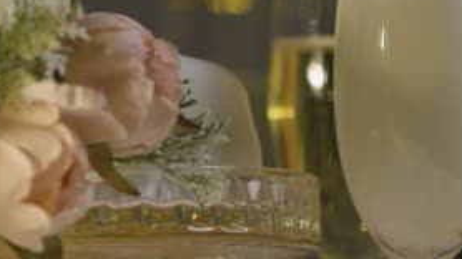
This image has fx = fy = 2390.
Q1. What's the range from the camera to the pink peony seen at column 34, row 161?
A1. 0.833 metres

